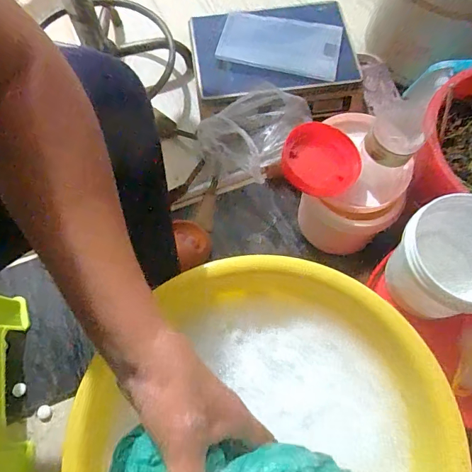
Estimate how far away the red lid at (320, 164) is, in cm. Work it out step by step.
Edge pixels: (280, 161), (361, 161)
Actual span ≈ 12.3 cm
Span in pixels = 361 - 280 = 81 px
Focal length ≈ 400 px
Depth = focal length · actual span / span in pixels = 400 · 12.3 / 81 = 60.7 cm
